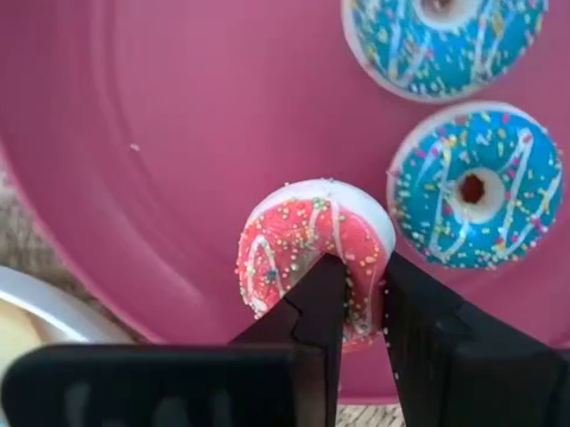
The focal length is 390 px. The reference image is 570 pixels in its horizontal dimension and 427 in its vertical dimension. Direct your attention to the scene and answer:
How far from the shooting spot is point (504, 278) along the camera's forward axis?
0.111 meters

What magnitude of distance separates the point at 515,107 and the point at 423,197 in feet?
0.122

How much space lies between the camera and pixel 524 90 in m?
0.099

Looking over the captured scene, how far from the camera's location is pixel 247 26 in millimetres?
107

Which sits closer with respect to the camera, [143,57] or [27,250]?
[143,57]

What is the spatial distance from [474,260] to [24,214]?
14.9 centimetres

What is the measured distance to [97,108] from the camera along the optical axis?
0.115 metres

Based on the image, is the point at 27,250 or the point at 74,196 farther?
the point at 27,250

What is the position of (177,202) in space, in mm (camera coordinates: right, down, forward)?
(-33, -4, 124)

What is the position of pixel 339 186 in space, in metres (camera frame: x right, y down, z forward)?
(0.014, -0.007, 0.097)

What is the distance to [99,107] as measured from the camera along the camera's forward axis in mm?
115

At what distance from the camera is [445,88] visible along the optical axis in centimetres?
9.2

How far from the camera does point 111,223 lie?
12.1cm

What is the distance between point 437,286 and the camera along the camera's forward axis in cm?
8.0

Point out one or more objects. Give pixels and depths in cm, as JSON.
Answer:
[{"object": "pink donut", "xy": [315, 257], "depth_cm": 9.7}]
